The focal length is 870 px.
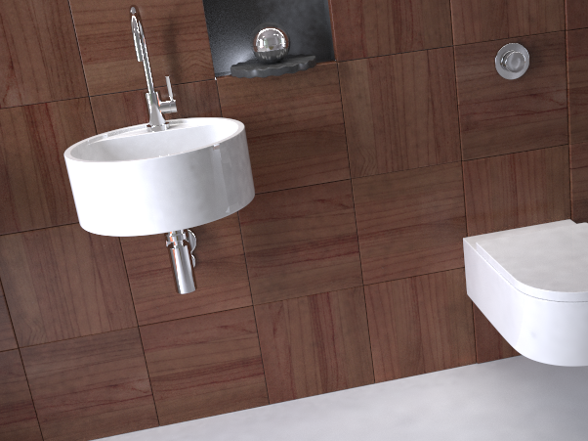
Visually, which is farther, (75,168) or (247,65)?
(247,65)

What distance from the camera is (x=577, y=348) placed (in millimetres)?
1994

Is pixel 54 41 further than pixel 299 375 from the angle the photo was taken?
No

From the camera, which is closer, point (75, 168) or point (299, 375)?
point (75, 168)

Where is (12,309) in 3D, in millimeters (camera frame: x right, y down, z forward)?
(-739, 235, 2350)

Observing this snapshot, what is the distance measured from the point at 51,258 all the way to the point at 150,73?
56 centimetres

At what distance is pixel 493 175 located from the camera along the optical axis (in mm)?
2403

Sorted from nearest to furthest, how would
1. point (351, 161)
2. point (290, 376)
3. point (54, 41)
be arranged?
1. point (54, 41)
2. point (351, 161)
3. point (290, 376)

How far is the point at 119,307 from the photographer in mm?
2386

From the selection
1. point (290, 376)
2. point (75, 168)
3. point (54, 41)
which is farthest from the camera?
point (290, 376)

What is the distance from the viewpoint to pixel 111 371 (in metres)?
2.44

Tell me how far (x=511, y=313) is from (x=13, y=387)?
1.35 metres

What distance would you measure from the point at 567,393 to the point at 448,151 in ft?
2.46

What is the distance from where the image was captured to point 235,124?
6.89ft

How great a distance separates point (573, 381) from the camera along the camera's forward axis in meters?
2.40

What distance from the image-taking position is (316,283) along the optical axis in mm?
2436

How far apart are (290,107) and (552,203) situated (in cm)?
81

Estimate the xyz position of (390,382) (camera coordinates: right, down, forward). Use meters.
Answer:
(0.29, 0.48, 2.55)

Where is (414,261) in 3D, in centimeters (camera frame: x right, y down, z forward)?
(34, 12, 245)

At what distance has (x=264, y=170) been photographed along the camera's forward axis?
2.32 metres

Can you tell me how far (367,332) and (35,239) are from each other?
37.1 inches

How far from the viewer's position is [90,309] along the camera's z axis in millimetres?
2378

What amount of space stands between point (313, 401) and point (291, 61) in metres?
0.98
